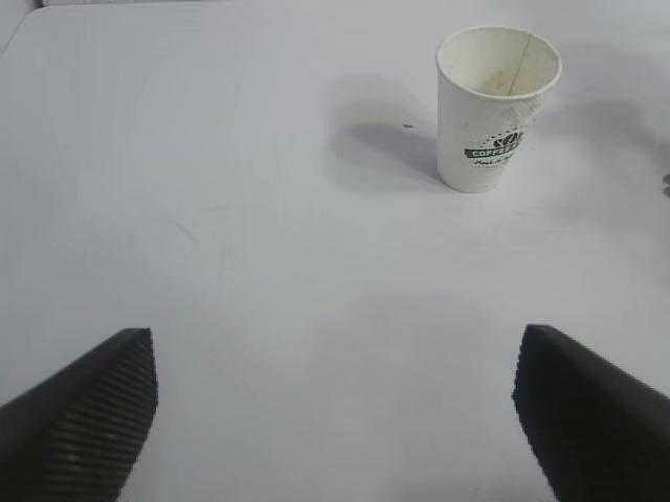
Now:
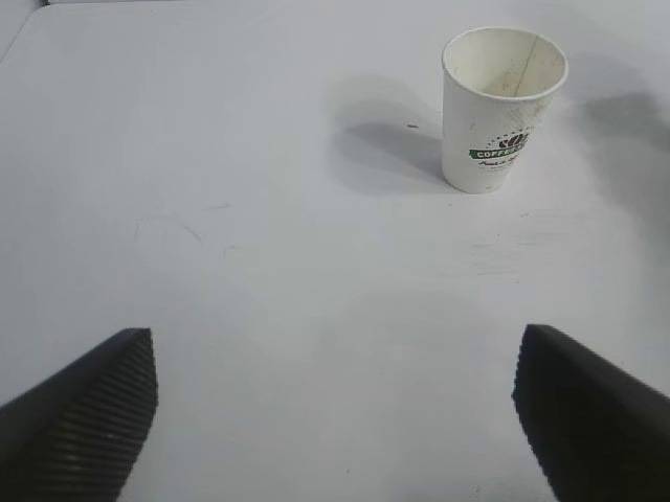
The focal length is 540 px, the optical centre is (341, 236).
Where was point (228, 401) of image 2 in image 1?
[226, 402]
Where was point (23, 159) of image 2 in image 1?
[19, 163]
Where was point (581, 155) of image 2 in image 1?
[577, 153]
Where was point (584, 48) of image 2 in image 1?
[579, 47]
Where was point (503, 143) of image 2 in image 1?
[497, 142]
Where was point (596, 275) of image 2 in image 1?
[592, 273]
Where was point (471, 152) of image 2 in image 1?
[466, 151]
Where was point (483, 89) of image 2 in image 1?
[477, 88]
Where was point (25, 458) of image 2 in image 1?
on the gripper
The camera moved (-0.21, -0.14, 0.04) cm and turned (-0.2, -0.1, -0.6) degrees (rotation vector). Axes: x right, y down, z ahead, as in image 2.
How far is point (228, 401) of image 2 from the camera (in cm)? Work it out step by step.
Match in image 1: (226, 402)
Lens distortion: small
Without the rotation = (226, 402) rotated by (0.2, 0.1, 0.6) degrees = (225, 399)
Parallax in x = 225 - 228 = -3 px, too small to triangulate
Depth ≈ 36.4 cm
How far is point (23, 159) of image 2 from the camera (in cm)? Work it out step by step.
Match in image 1: (19, 163)
Lens distortion: small
Without the rotation = (19, 163) rotated by (0.2, 0.1, 0.6) degrees = (21, 158)
Parallax in x = 21 - 23 = -2 px, too small to triangulate
Depth ≈ 50.2 cm
